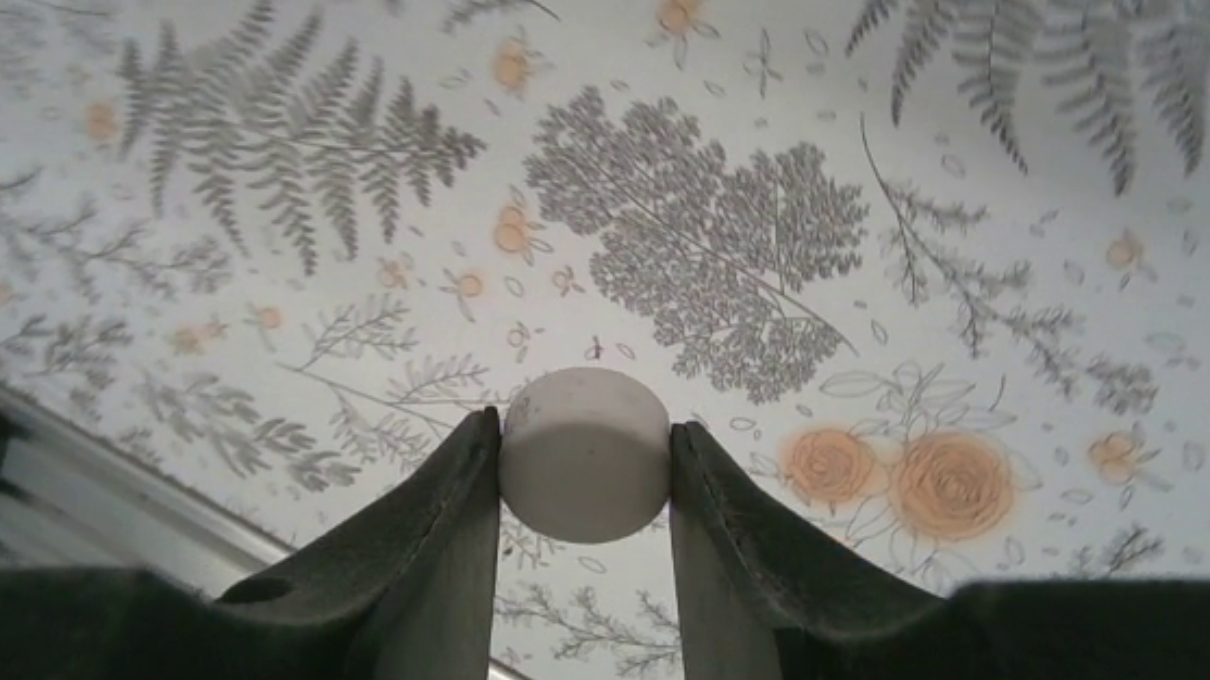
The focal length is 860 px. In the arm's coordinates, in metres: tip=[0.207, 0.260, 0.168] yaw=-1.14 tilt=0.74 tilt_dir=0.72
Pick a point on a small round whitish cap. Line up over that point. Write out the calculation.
Small round whitish cap: at (585, 437)
Where the gripper would land: (587, 434)
Offset right in the image ~ 0.003 m
Offset up in the image ~ 0.004 m
Image right, in the arm's axes = (cos(yaw), sin(yaw)) = (cos(-1.14), sin(-1.14)) = (0.418, -0.909)
Image up, in the arm's axes = (-sin(yaw), cos(yaw)) = (0.909, 0.418)
Move = offset right * image right + offset up * image up = 0.003 * (0.418, -0.909) + 0.004 * (0.909, 0.418) = (0.005, -0.001) m
Target = tip + move = (0.207, 0.260) + (0.005, -0.001) = (0.212, 0.259) m
Distance to move = sqrt(0.005**2 + (-0.001)**2) = 0.005 m
Lined up already (within 0.02 m)? 0.005 < 0.02, so yes
